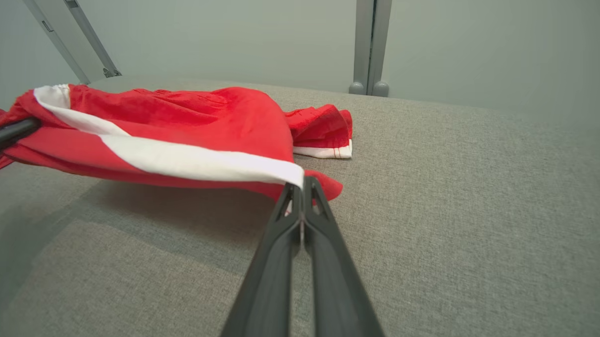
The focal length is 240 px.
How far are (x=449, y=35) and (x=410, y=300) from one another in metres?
0.536

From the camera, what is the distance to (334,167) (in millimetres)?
235

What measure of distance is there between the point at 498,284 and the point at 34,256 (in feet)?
1.227

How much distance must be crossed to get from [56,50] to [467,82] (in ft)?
3.835

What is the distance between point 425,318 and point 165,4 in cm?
84.0

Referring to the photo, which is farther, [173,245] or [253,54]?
[253,54]

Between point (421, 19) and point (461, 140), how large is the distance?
0.366 meters

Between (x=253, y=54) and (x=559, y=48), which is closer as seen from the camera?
(x=559, y=48)

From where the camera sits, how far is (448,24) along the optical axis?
474 mm

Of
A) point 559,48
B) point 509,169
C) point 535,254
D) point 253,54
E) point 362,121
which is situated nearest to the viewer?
point 535,254

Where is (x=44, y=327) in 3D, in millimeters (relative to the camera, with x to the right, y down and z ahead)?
(-190, 120, 167)

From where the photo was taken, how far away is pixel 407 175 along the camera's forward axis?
0.731ft

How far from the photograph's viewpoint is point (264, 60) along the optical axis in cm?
65.8

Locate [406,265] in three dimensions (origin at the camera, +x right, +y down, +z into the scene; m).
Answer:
(0.073, 0.067, 0.171)

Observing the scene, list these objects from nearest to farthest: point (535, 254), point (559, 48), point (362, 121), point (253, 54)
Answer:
point (535, 254) → point (362, 121) → point (559, 48) → point (253, 54)

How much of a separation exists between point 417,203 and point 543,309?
97mm

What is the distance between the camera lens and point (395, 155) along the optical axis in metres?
0.242

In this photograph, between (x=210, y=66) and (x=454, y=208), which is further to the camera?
(x=210, y=66)

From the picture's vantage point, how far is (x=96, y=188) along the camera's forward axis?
9.91 inches

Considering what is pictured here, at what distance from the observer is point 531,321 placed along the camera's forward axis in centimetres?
14.3

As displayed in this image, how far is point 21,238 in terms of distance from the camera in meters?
0.222

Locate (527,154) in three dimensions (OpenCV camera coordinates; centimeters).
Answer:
(21.7, -1.3, 23.2)

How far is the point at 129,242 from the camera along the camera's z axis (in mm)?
203
